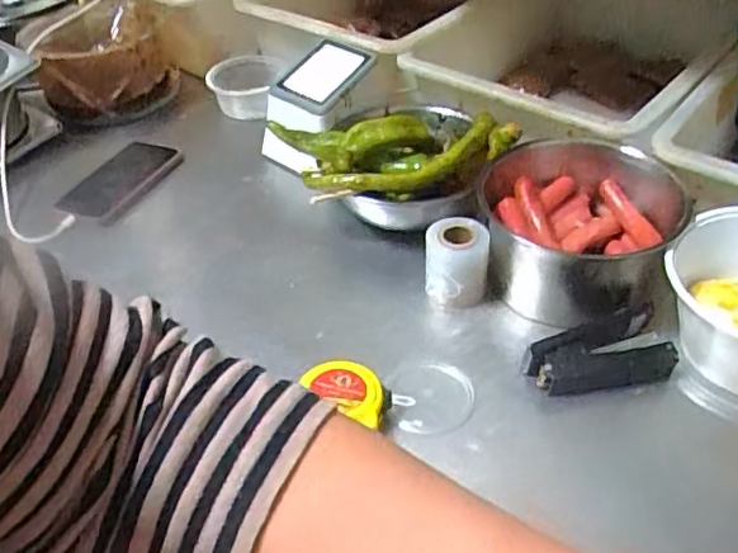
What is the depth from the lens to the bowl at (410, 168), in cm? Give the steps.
Edges: (284, 143), (515, 123)
Real span parallel to the image plane ≈ 22.5 cm
Span in the image = √((515 − 284)² + (143 − 123)²) = 232 px
Focal length ≈ 710 px
Distance from the camera = focal length × real span ÷ span in the image = 710 × 22.5 ÷ 232 = 68.9 cm
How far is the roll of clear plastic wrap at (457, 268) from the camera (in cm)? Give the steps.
Edges: (457, 216), (457, 308)
Real span parallel to the image plane ≈ 8.1 cm
Span in the image = 308 − 216 = 92 px
Distance from the camera = focal length × real span ÷ span in the image = 710 × 8.1 ÷ 92 = 62.5 cm
